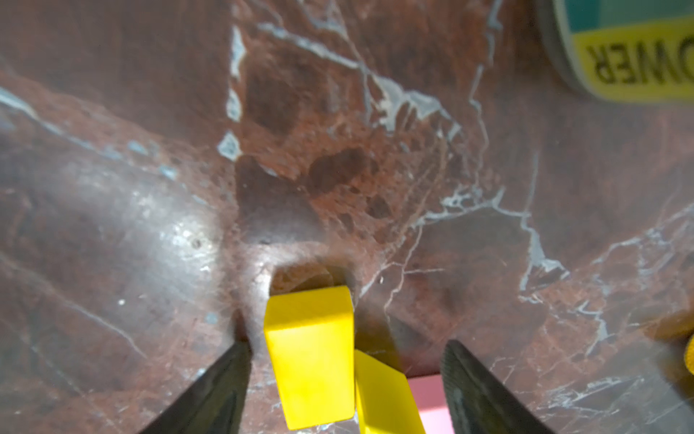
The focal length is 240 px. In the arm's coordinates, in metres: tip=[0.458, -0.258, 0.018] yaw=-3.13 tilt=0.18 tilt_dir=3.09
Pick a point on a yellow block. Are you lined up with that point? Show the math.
Yellow block: at (312, 357)
Going straight down, the gripper lands at: (346, 353)
Gap right in the image ~ -0.013 m
Gap up in the image ~ 0.010 m
Image right, in the arm's axes = (cos(yaw), sin(yaw)) = (cos(-3.13), sin(-3.13)) = (-1.000, -0.012)
Image up, in the arm's axes = (-sin(yaw), cos(yaw)) = (0.012, -1.000)
Move = gap right * image right + gap up * image up = -0.013 * (-1.000, -0.012) + 0.010 * (0.012, -1.000) = (0.013, -0.010) m
Goal = tip + move = (0.458, -0.258) + (0.013, -0.010) = (0.471, -0.268) m
Distance to move = sqrt(0.013**2 + (-0.010)**2) = 0.016 m
Lined up (within 0.02 m)? 0.016 < 0.02, so yes
